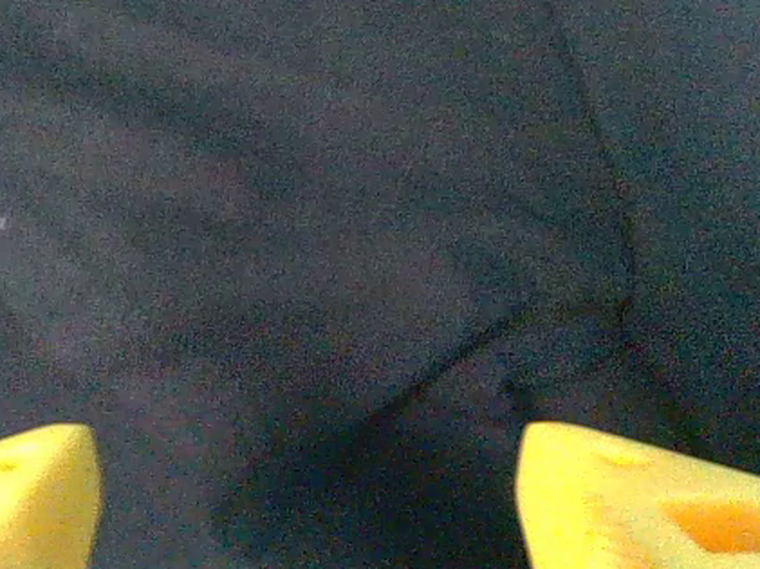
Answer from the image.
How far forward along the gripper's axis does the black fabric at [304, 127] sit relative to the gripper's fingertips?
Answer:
11.0 centimetres.
